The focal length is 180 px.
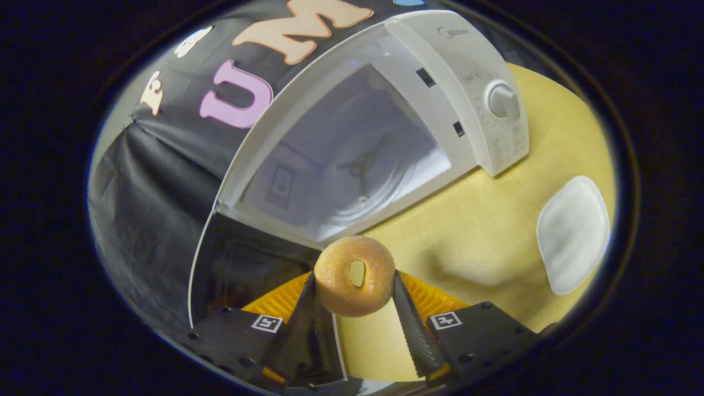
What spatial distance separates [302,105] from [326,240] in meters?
0.272

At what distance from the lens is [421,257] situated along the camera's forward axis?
0.233 m

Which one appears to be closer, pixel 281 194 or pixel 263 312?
pixel 263 312

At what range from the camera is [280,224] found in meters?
0.284

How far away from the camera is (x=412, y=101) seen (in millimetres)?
135

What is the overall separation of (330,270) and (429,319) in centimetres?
8.2

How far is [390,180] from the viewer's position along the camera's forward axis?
27.4cm

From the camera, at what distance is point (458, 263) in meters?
0.188

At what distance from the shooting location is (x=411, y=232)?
0.265 m

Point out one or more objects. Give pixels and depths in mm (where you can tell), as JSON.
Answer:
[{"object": "donut", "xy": [356, 275]}, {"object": "desk", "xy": [484, 242], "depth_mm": 173}, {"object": "open microwave oven", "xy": [385, 126], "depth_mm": 300}, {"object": "white plate", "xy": [572, 234]}]

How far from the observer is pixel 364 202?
293 millimetres

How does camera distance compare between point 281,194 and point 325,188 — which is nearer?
point 281,194

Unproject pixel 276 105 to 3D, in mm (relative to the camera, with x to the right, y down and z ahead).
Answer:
(-66, -95, 121)

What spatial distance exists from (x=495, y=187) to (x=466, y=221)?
0.073 metres

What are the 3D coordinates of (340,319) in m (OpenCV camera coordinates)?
(-0.024, 0.253, 0.263)

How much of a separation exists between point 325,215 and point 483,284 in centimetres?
30.2

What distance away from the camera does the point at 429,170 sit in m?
0.229

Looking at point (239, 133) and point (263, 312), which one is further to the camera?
point (239, 133)
